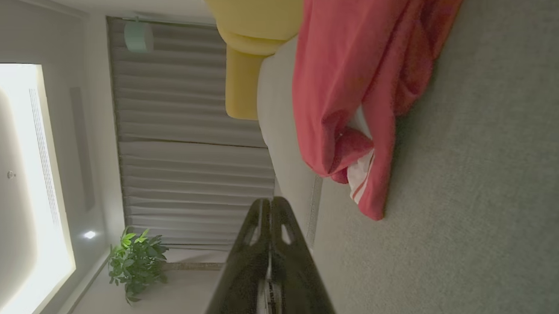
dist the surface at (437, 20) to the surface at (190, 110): 3.9 m
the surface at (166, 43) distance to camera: 3.6 m
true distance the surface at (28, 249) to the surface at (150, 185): 1.7 m
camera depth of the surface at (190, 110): 3.8 m
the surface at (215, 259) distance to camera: 4.0 m
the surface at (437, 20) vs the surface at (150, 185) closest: the surface at (437, 20)
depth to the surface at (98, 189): 3.8 m
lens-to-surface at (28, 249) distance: 2.4 m
